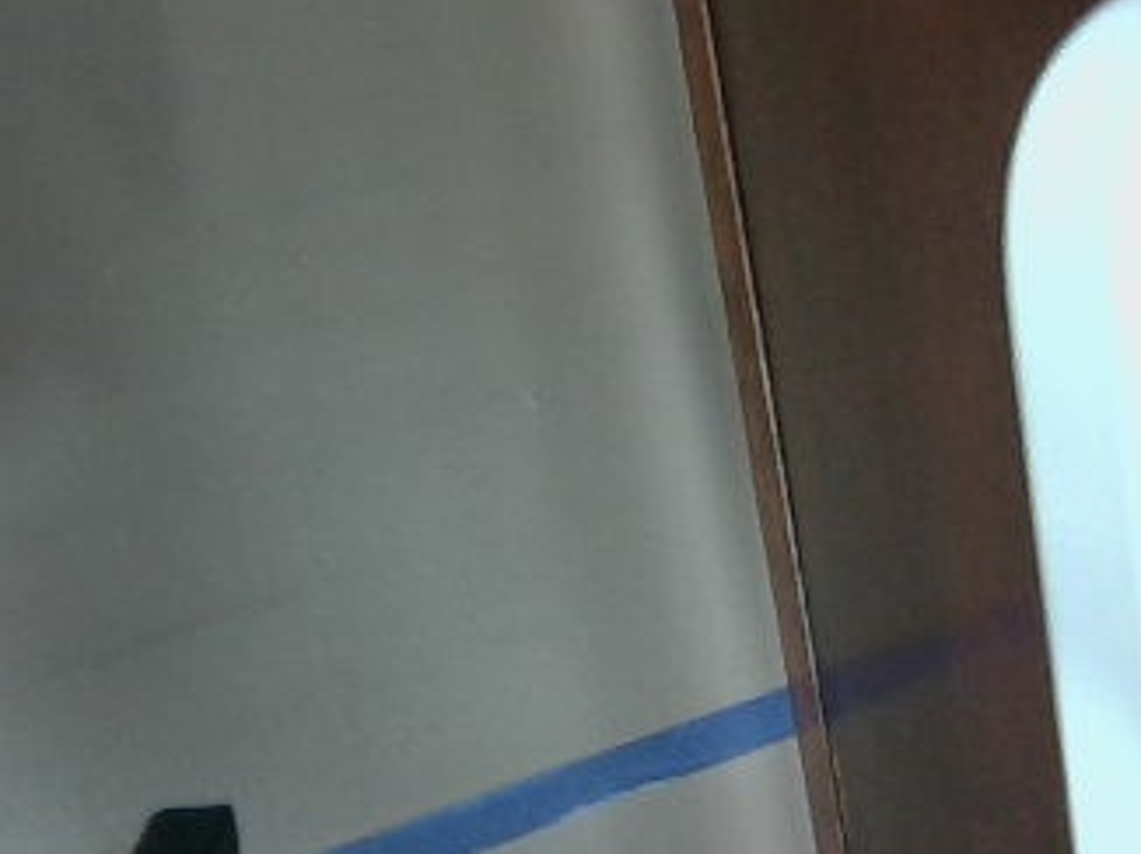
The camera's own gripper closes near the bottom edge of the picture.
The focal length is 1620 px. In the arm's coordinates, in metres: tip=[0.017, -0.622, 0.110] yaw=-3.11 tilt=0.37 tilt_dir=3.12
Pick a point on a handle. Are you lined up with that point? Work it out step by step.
Handle: at (1135, 561)
Where the gripper would land: (426, 524)
Gap right in the image ≈ 0.009 m
Gap up in the image ≈ 0.042 m (as if seen from straight overhead; perspective puts the point's pixel below the landing spot)
Image right, in the arm's axes = (cos(yaw), sin(yaw)) = (cos(-3.11), sin(-3.11)) = (-1.000, -0.032)
Image up, in the arm's axes = (-sin(yaw), cos(yaw)) = (0.032, -1.000)
Move = gap right × image right + gap up × image up = 0.009 × (-1.000, -0.032) + 0.042 × (0.032, -1.000) = (-0.008, -0.042) m
Goal = tip + move = (0.017, -0.622) + (-0.008, -0.042) = (0.009, -0.664) m
Length of the move = √((-0.008)² + (-0.042)²) = 0.043 m
Lined up (within 0.02 m)? 0.043 ≥ 0.02, so no
